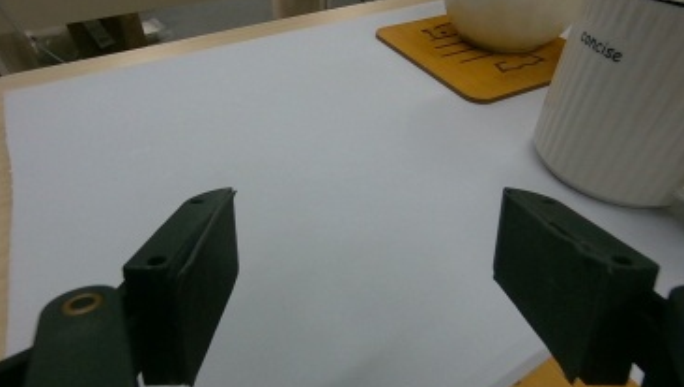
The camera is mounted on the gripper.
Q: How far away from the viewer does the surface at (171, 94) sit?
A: 11.2 inches
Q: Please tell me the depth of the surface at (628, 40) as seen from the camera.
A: 6.4 inches
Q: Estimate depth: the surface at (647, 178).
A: 7.4 inches
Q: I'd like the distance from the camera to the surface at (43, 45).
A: 63.2 inches
